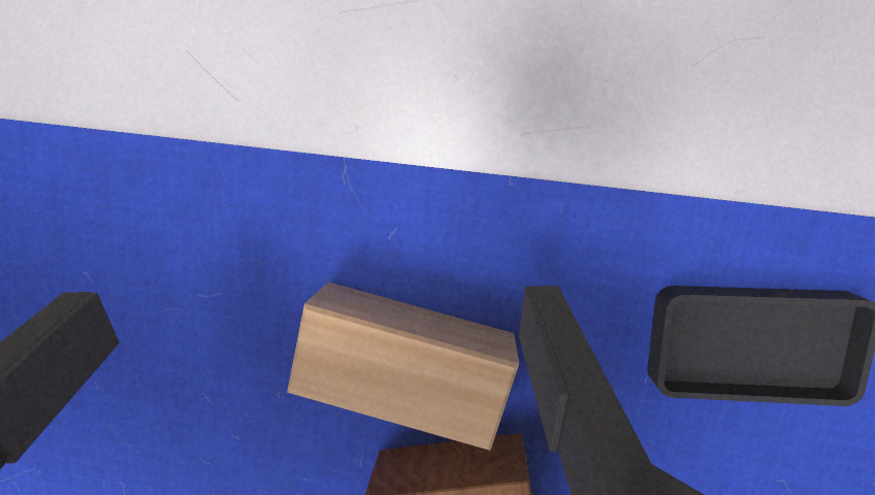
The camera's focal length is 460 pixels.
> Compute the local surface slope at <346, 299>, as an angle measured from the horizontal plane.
90°.
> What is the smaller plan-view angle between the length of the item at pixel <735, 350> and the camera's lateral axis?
0°.
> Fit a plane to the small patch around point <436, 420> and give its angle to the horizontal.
0°.
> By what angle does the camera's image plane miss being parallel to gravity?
76°.
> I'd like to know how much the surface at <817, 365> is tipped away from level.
0°.
